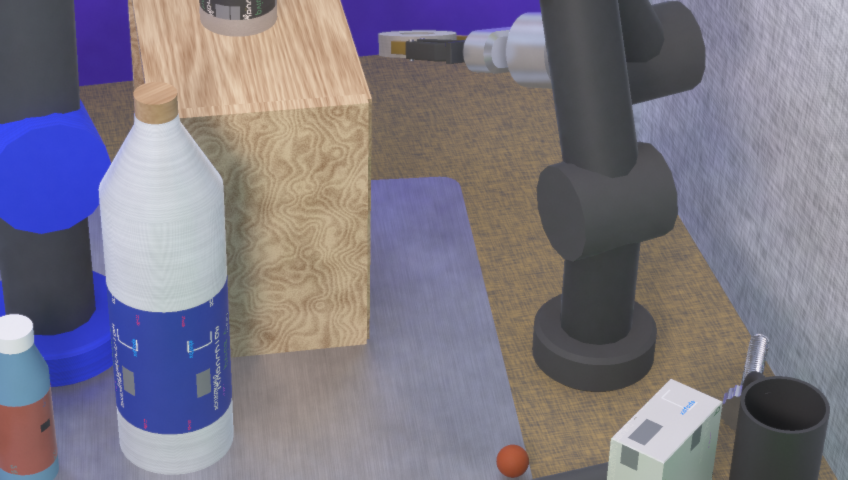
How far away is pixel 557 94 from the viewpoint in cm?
157.0

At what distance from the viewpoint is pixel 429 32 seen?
186.4 cm

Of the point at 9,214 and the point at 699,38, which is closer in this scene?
the point at 9,214

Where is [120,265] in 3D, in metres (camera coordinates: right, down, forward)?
(-0.215, 0.018, 1.461)

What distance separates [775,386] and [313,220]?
37.8 cm

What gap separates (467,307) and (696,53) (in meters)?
0.29

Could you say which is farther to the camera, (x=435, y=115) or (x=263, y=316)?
(x=435, y=115)

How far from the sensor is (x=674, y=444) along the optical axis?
4.782 ft

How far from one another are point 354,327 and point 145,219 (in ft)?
0.99

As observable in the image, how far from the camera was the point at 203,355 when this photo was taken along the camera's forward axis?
59.41 inches

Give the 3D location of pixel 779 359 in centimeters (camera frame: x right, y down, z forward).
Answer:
(33.0, 11.1, 191.4)

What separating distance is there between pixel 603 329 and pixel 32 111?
47.7cm

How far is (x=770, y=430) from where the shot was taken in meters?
1.49

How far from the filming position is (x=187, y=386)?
151.7 centimetres

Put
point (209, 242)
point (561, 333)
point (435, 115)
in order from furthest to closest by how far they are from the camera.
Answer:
point (435, 115)
point (561, 333)
point (209, 242)

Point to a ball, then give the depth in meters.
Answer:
(512, 461), 1.553 meters

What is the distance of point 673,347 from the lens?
1706 mm

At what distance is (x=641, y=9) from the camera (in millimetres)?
1620
